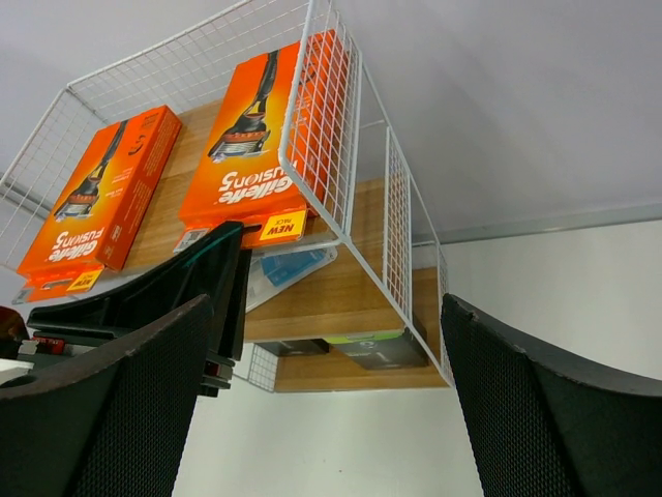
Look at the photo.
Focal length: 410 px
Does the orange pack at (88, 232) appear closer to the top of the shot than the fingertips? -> Yes
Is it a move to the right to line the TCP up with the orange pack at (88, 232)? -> No
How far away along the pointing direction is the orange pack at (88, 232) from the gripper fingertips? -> ~5.7 inches
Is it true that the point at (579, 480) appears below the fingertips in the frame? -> Yes
